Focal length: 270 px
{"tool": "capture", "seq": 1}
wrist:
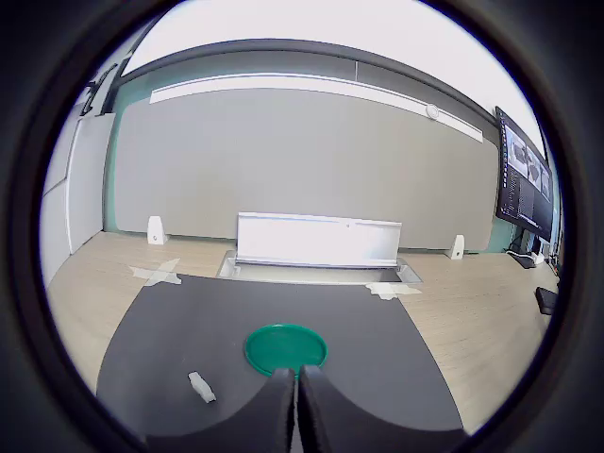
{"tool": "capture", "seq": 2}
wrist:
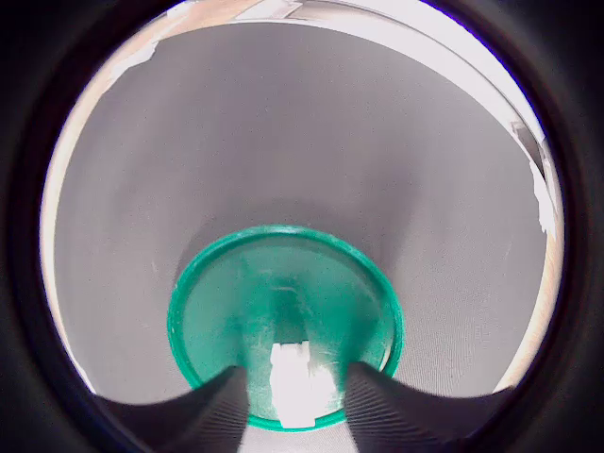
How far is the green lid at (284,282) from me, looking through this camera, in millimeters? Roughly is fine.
Approx. 82 millimetres.
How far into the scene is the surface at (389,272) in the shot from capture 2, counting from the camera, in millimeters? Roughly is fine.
Approx. 86 millimetres.
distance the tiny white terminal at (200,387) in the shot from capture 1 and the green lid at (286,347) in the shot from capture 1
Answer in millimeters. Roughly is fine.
Approx. 119 millimetres.
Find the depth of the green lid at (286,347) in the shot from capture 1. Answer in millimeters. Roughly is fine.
Approx. 265 millimetres.
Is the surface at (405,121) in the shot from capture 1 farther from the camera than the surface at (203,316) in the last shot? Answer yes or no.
Yes.
